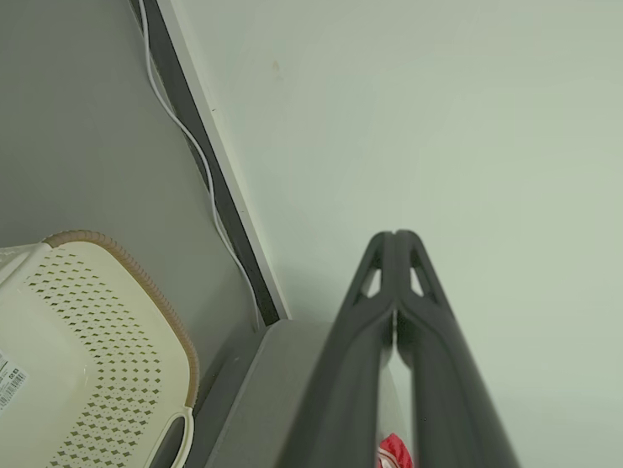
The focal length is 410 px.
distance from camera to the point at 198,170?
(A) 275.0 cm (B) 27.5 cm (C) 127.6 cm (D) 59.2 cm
D
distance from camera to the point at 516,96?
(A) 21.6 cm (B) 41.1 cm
B
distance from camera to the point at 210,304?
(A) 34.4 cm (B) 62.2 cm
B
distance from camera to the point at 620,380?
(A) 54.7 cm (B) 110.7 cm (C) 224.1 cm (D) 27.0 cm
A
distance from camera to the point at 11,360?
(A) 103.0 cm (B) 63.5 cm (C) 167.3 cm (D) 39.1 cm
D
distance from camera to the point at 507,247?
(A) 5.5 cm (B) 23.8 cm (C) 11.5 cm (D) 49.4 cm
D
